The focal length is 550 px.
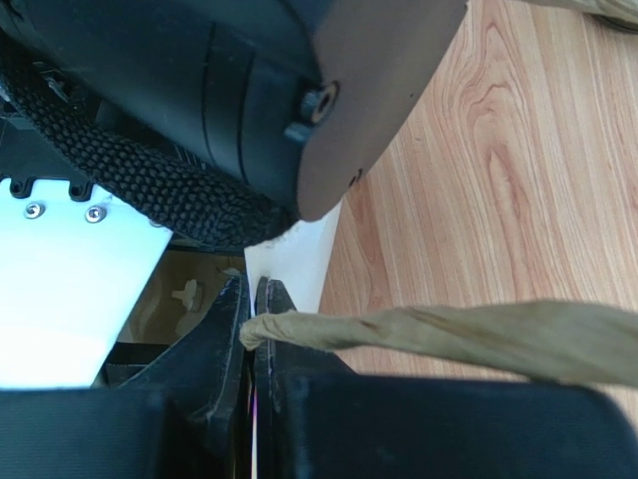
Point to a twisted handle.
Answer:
(542, 340)

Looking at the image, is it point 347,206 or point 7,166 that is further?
point 347,206

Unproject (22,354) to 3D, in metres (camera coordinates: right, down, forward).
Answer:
(-0.076, 0.029, 0.131)

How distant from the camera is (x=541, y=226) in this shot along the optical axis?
0.378 meters

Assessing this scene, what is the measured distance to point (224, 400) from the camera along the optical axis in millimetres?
70

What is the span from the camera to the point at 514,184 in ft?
1.236

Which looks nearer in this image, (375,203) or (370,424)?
(370,424)

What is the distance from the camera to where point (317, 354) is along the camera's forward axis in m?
0.094

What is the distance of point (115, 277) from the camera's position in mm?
138

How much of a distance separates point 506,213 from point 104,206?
0.293 m

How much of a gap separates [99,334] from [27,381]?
0.084ft

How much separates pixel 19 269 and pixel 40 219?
1.6 centimetres

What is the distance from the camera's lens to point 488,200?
0.376m

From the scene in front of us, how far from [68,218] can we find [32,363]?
0.132 feet

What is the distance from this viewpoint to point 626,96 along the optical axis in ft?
1.245

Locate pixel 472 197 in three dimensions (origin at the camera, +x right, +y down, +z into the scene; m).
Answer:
(0.100, -0.028, 0.376)

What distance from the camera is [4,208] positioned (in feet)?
0.484
